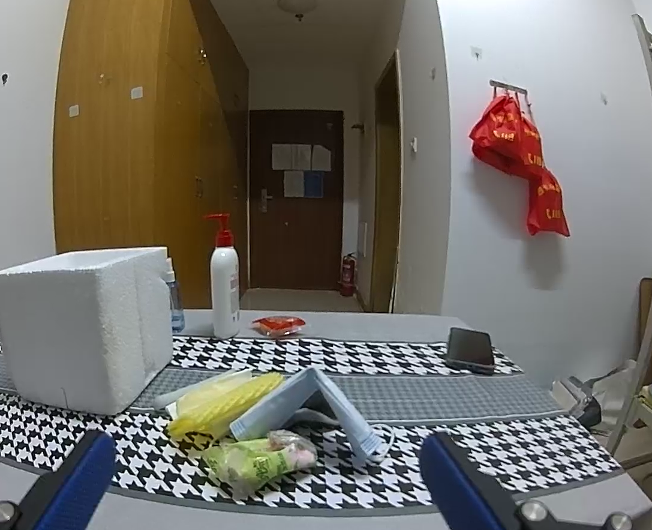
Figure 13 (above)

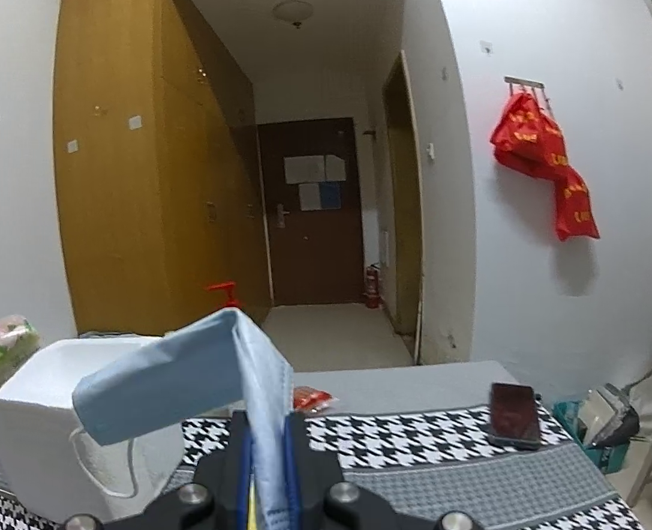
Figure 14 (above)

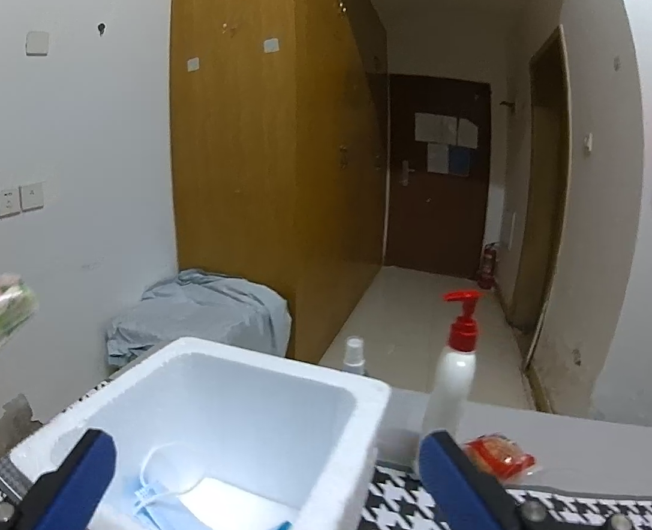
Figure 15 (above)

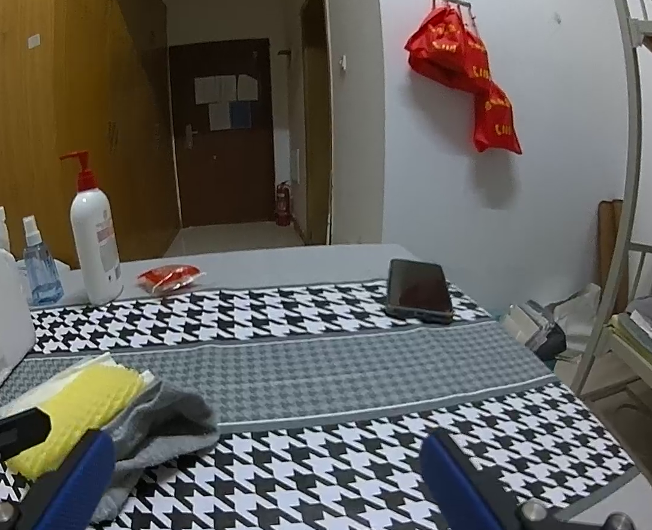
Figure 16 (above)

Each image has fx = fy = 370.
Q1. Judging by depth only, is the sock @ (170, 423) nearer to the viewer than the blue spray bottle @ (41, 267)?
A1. Yes

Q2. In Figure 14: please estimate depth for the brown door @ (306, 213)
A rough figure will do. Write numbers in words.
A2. Three hundred ninety-nine centimetres

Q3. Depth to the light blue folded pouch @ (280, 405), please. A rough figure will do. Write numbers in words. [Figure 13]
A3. Twenty-nine centimetres

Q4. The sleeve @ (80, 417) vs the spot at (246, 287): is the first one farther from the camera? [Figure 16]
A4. No

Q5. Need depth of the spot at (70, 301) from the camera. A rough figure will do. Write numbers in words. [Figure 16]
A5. Forty-one centimetres

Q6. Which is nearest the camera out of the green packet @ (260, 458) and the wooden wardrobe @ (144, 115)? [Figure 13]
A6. The green packet

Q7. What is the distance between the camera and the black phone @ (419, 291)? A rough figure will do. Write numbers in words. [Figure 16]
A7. Forty-three centimetres

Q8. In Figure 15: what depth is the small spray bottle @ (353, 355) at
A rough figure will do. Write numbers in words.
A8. Thirty-seven centimetres

